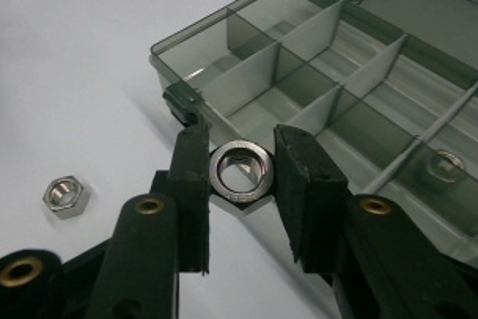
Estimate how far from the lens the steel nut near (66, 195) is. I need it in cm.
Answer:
20
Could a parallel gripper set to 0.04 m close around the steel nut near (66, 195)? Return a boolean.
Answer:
true
